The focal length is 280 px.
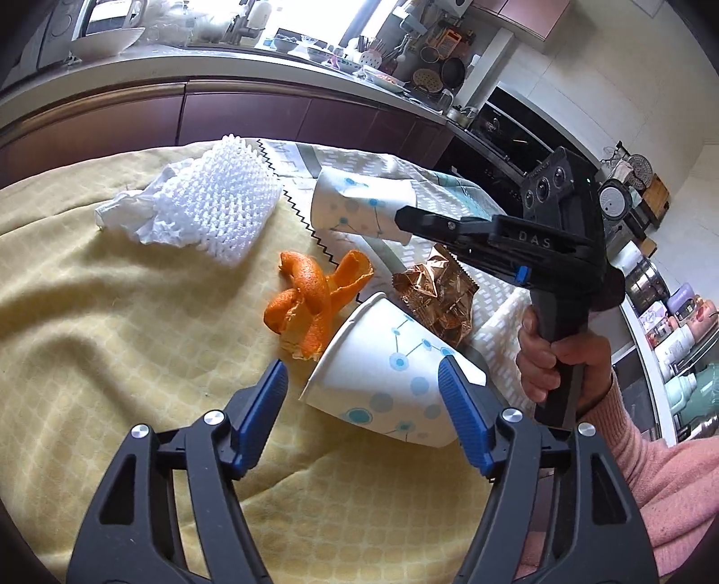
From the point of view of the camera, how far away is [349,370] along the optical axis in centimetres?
11.7

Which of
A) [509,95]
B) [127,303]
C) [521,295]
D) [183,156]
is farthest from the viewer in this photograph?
[509,95]

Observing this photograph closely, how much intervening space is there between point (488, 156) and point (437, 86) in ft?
2.412

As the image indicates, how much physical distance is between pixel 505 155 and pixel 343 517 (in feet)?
5.501

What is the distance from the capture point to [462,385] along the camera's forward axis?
9.4 centimetres

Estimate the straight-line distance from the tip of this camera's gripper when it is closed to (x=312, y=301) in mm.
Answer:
39

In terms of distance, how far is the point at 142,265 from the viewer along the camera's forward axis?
131 millimetres

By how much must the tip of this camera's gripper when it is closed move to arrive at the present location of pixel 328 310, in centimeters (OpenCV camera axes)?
(-1.7, -2.5, 1.3)

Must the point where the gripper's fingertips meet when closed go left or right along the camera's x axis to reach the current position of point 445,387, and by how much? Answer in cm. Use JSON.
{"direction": "right", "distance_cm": 3.5}

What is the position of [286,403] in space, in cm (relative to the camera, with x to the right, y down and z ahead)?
(-3.8, 5.8, 13.0)

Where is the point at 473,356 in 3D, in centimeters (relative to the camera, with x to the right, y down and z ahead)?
(9.3, 5.5, 21.3)

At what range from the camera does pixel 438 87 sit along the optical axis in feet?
4.913

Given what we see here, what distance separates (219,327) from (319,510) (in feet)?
0.359

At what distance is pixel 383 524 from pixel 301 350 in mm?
104

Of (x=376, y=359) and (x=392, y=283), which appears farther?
(x=392, y=283)

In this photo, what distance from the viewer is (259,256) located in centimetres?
18.5

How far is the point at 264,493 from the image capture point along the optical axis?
94 millimetres

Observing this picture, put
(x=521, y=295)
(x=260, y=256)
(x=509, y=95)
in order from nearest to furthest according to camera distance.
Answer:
1. (x=260, y=256)
2. (x=521, y=295)
3. (x=509, y=95)

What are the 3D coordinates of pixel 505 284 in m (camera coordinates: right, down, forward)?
(0.198, -0.010, 0.346)

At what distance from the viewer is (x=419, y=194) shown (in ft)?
1.299

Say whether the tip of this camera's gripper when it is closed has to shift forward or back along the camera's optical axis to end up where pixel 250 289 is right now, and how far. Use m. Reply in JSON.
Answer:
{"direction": "forward", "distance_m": 0.034}

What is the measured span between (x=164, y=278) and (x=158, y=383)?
0.065 m

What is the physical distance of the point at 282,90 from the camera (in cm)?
48.5

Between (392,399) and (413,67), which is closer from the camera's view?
(392,399)

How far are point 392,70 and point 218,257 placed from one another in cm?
177.6

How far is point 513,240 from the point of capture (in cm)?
13.9
